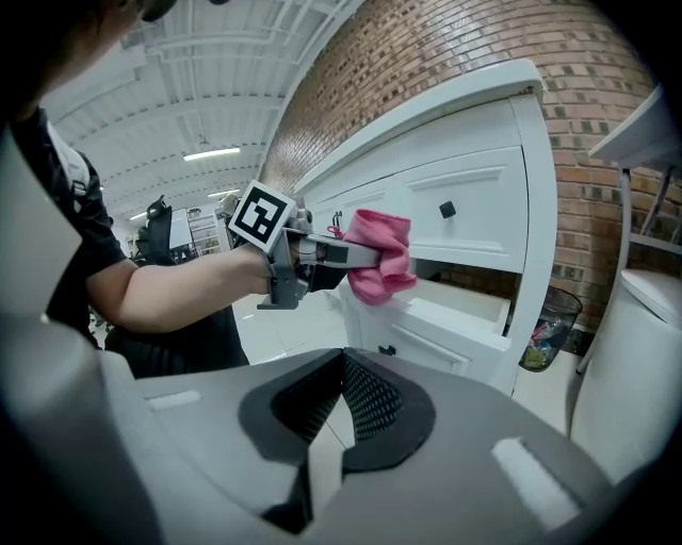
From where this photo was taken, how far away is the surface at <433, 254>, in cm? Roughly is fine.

35

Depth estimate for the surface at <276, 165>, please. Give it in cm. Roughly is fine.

279

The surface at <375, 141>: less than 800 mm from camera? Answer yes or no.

yes

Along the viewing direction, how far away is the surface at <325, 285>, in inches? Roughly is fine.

10

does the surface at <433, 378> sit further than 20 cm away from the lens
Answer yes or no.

no

